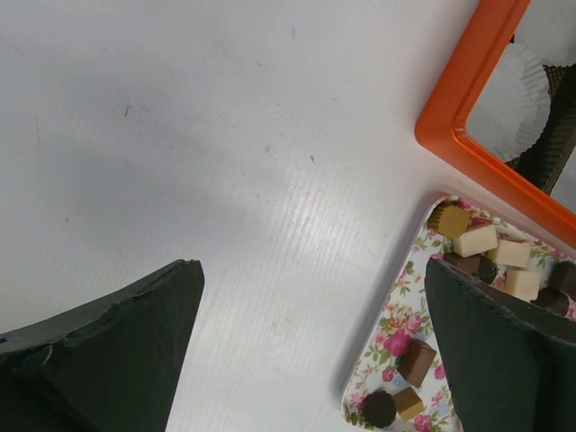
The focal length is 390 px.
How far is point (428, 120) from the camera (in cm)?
30.5
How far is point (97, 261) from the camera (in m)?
0.270
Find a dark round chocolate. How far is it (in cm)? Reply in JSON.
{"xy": [380, 409], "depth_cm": 33.5}
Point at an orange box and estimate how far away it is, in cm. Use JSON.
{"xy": [443, 137], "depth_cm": 28.8}
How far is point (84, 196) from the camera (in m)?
0.261
